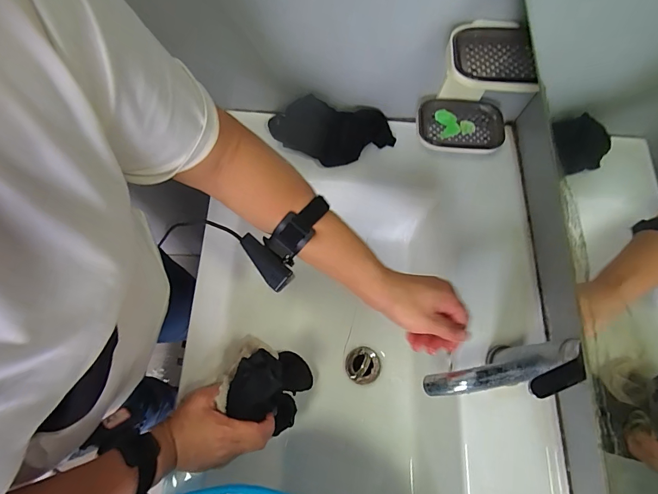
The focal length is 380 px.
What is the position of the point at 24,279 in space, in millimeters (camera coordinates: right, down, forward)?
(-165, 17, 204)

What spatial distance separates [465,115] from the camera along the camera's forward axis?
595 millimetres

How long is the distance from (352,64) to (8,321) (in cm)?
60.6

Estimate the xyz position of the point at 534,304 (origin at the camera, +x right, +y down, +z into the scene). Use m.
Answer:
(0.301, 0.085, 0.555)

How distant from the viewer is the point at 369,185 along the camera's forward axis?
2.052ft

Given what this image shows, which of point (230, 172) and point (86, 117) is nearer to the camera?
point (86, 117)

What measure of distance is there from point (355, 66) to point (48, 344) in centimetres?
59.9

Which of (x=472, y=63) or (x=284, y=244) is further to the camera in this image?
(x=472, y=63)

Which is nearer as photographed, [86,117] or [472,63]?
[86,117]

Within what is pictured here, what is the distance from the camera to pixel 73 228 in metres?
0.226

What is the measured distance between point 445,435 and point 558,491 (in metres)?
0.153

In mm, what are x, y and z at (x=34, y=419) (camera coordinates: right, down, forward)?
(-181, 106, 233)

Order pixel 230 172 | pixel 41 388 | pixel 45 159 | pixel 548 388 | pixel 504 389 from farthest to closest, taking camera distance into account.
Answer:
pixel 504 389 > pixel 230 172 > pixel 548 388 > pixel 41 388 > pixel 45 159

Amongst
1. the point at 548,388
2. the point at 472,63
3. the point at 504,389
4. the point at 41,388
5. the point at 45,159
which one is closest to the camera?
the point at 45,159

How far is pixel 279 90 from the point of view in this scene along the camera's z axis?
0.592m

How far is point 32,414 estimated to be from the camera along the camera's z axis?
0.230m

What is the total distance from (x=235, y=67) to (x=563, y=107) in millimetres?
514

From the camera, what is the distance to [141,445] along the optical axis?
405 millimetres

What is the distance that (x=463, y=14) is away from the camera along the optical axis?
0.478 metres

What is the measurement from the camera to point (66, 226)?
22.1cm

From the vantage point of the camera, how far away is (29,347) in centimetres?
21.4

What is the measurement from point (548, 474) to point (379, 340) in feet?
0.958

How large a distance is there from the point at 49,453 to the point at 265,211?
0.952 feet
